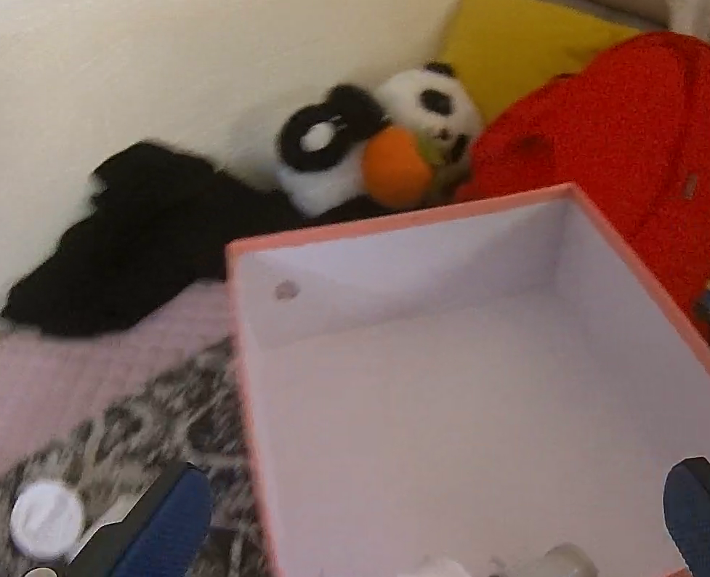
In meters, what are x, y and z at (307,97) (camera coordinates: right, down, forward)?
(-0.079, -0.286, 0.678)

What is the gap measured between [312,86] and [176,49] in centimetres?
22.6

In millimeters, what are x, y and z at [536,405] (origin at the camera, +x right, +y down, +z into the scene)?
(172, 113, 422)

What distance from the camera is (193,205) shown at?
587 millimetres

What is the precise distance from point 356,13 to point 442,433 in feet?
1.981

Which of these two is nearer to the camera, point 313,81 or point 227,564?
point 227,564

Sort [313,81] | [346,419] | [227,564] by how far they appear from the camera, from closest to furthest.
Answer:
[227,564]
[346,419]
[313,81]

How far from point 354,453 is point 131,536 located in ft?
1.106

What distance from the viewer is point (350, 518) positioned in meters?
0.351

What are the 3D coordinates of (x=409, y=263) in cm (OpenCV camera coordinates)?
(5.3, -2.5, 46.3)

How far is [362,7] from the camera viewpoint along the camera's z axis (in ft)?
2.110

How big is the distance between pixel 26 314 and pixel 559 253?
64.4 centimetres

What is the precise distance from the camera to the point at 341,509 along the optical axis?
359 mm

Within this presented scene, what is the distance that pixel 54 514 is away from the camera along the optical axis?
31.0 cm

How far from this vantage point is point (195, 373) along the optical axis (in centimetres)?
46.8

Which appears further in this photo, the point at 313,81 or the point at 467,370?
the point at 313,81

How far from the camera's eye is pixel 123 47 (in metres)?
0.463

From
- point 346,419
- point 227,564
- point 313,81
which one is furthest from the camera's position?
point 313,81

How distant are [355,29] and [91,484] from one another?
0.684 m

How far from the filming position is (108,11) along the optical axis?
426 millimetres

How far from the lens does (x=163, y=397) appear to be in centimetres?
44.0

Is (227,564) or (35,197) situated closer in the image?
(227,564)

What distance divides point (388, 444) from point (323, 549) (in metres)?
0.113
